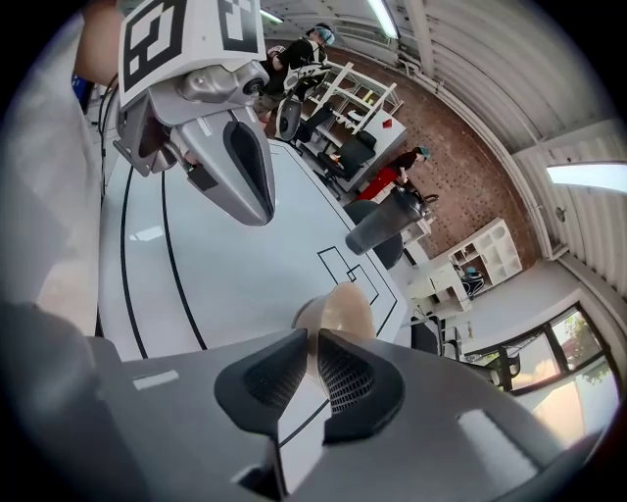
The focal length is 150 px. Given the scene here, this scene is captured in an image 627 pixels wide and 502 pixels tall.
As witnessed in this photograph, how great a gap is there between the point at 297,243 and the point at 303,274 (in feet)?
0.221

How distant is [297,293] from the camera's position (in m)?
0.247

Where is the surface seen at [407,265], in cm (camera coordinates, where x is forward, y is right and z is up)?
(255.9, 179.3, -20.8)

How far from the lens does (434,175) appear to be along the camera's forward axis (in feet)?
6.521

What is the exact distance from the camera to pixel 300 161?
529mm

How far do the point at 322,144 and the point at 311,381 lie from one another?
3825 mm

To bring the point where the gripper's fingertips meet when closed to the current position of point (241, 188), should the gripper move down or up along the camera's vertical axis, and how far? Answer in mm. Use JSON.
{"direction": "up", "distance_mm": 104}

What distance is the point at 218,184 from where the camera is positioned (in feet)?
0.304

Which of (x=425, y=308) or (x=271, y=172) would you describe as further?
(x=425, y=308)

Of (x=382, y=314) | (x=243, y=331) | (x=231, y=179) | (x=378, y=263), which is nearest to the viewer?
(x=231, y=179)

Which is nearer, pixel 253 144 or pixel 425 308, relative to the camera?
pixel 253 144

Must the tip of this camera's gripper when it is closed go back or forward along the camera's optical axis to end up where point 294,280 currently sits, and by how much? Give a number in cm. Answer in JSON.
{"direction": "forward", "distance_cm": 15.0}

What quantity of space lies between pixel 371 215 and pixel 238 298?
319 mm

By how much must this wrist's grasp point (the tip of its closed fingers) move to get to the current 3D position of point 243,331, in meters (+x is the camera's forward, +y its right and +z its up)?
(0.068, -0.086, -0.051)

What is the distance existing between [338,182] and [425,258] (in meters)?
2.252

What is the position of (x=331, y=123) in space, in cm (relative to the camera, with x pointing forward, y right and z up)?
(247.8, 38.4, 272.4)

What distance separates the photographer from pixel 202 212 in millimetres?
223

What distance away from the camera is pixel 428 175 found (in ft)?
6.757

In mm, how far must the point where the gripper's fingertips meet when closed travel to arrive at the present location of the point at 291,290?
141

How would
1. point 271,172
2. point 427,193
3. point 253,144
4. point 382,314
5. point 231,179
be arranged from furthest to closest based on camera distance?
point 427,193
point 382,314
point 271,172
point 253,144
point 231,179

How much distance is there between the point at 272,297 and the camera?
8.72 inches

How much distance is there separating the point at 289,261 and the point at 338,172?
6.635 ft

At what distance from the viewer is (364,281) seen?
0.357 metres

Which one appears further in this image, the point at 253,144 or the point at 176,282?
the point at 176,282

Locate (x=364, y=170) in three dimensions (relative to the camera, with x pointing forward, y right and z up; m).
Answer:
(2.179, 0.851, 1.385)

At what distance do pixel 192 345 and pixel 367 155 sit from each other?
2610 mm

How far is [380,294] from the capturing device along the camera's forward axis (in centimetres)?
36.5
